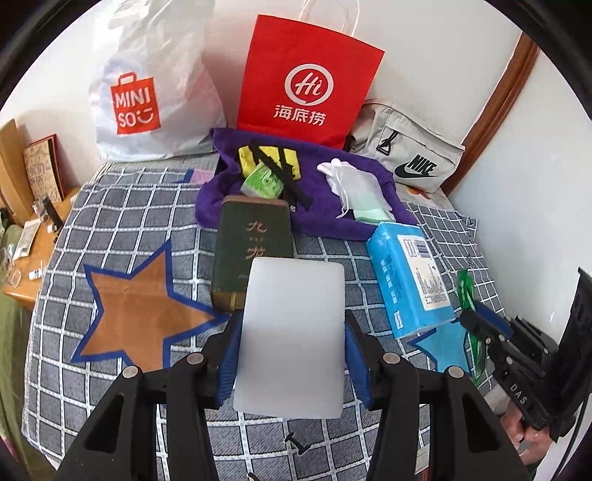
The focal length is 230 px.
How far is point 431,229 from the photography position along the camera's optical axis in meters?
0.44

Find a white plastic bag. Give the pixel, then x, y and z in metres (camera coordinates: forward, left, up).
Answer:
(155, 89), at (0.201, 0.184, 0.226)

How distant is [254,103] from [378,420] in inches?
20.32

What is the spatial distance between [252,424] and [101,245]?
0.28 meters

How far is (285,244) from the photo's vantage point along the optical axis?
9.05 inches

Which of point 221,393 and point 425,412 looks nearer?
point 221,393

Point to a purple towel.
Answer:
[326, 215]

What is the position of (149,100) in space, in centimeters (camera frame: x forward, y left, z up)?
(21.2, 19.8, 21.8)

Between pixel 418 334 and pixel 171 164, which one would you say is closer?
pixel 418 334

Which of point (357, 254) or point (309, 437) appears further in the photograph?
point (357, 254)

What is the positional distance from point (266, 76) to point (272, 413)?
1.408 feet

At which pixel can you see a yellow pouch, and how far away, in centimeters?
[248,162], 33.4 centimeters

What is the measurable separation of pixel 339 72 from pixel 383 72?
0.663ft

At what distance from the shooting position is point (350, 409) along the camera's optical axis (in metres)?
0.21

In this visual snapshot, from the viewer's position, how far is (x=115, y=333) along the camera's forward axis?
0.593 feet

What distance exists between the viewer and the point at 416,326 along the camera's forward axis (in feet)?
0.76

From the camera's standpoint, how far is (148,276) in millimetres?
227

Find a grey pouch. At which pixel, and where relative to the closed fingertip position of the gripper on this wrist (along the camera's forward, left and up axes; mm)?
(411, 152), offset (298, -271, 275)

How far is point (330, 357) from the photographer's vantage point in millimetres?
99

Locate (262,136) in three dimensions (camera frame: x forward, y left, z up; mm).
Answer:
(382, 57, 227)

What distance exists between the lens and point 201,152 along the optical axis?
0.35 metres

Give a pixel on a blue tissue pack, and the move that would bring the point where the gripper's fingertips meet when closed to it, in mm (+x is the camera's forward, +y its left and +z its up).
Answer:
[411, 278], offset (129, -150, 9)

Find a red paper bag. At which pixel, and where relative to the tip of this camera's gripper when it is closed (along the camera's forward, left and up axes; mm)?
(307, 81), offset (175, -27, 337)
